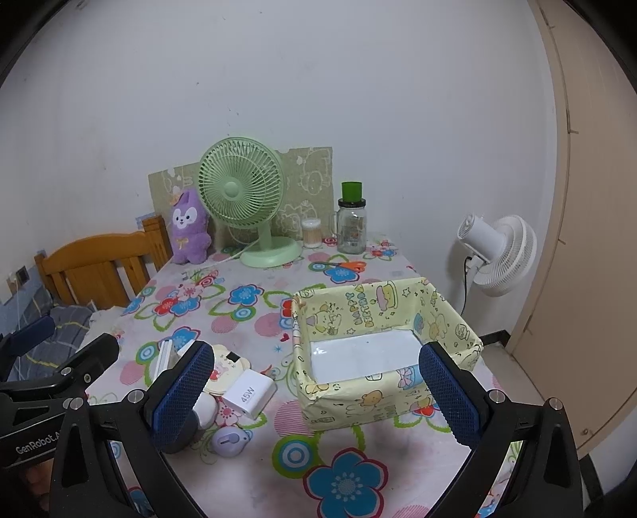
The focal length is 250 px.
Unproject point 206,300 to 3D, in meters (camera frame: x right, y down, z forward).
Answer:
(-0.239, 0.059, 0.491)

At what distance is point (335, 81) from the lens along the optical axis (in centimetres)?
54.5

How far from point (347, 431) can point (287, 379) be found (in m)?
0.112

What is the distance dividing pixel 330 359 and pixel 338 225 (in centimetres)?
39.8

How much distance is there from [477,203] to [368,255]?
52.4cm

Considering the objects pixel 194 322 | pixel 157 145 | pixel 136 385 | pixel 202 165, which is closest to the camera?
pixel 136 385

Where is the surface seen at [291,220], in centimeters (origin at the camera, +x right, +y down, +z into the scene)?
(-7.7, -16.3, 74.3)

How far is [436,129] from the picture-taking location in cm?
62.0

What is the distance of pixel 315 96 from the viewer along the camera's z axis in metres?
0.567

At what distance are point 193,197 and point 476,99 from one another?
1.002 meters

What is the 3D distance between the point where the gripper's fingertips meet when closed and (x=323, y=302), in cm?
19.8

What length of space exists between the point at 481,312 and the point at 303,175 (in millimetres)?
1079

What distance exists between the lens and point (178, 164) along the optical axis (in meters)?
0.621

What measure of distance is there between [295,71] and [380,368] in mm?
752

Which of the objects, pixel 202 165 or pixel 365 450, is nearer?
pixel 365 450

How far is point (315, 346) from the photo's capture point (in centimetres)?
35.0

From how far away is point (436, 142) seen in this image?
642mm

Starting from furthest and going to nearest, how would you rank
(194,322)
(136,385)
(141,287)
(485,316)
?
1. (485,316)
2. (141,287)
3. (194,322)
4. (136,385)

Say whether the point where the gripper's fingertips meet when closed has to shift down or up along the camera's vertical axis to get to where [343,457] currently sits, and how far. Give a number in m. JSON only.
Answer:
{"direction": "down", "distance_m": 0.161}

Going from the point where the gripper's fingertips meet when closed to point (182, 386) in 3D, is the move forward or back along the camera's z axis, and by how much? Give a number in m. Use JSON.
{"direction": "back", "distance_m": 0.055}

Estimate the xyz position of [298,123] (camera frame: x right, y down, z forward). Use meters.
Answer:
(-0.052, -0.427, 0.605)

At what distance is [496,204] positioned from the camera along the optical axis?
29.29 inches

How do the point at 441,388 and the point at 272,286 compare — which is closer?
the point at 441,388

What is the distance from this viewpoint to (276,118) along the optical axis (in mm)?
594

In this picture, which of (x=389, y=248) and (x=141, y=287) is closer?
(x=389, y=248)

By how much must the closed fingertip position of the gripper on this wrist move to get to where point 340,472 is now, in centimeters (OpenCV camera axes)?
(2.4, 17.1, 6.3)

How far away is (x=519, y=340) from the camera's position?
99.5 centimetres
